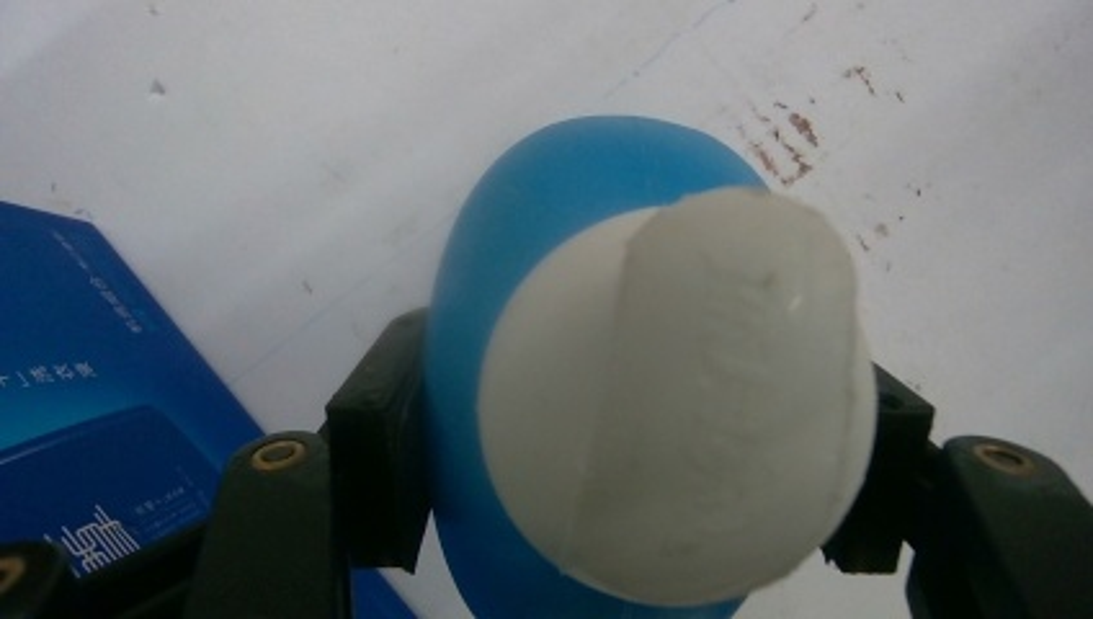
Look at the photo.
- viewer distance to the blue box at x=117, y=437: 16 cm
